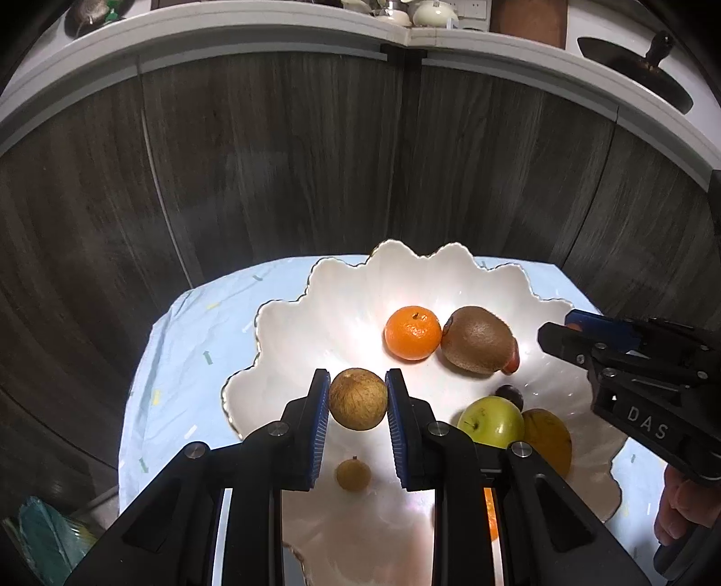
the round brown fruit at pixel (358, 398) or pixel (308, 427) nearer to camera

Pixel (308, 427).

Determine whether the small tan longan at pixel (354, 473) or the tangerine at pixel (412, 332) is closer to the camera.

The small tan longan.

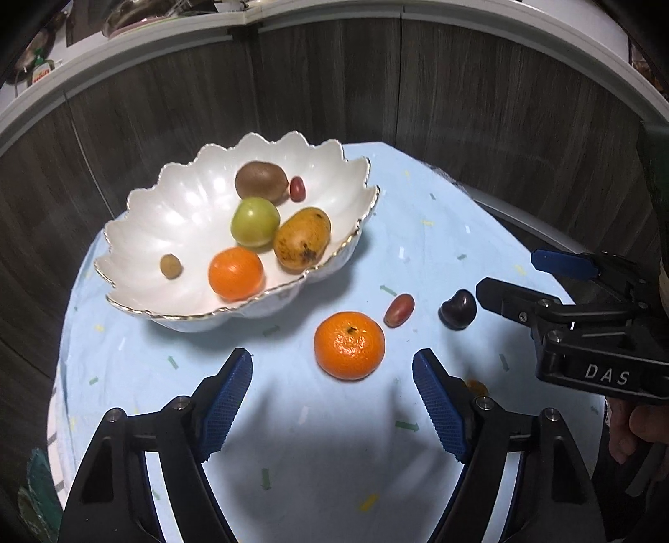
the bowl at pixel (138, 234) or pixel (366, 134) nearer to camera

The bowl at pixel (138, 234).

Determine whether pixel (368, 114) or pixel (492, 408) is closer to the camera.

Pixel (492, 408).

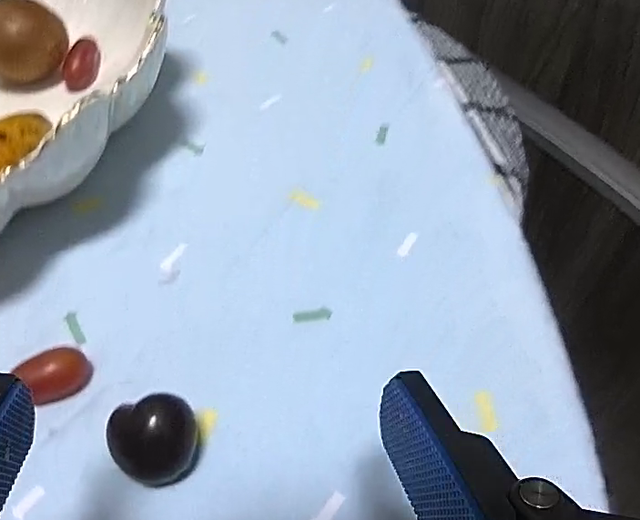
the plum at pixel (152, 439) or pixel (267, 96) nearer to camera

The plum at pixel (152, 439).

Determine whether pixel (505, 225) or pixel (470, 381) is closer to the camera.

Pixel (470, 381).

